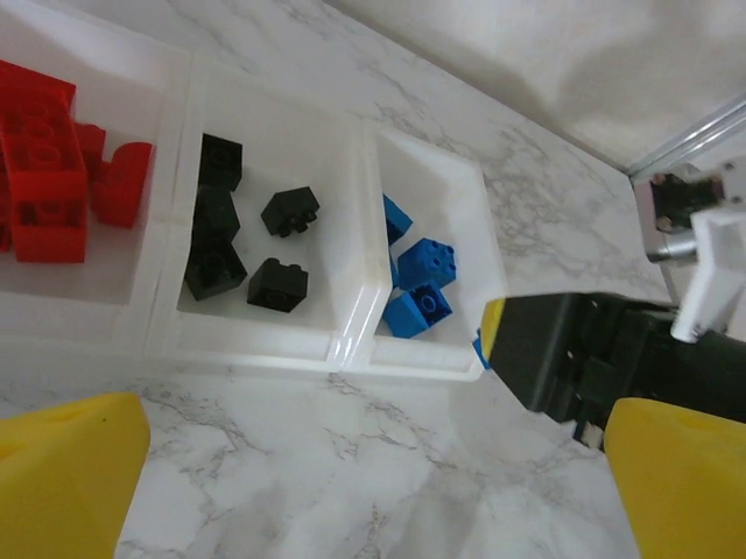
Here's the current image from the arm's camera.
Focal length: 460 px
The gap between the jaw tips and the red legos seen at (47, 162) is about 22.2 cm.
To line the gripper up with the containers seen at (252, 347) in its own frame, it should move 7.2 cm left and 9.2 cm down.
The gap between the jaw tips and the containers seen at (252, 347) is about 18.2 cm.
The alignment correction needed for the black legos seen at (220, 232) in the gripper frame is 10.2 cm left and 4.7 cm down.
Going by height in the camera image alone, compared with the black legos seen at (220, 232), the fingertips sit lower.
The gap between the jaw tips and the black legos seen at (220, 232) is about 22.9 cm.
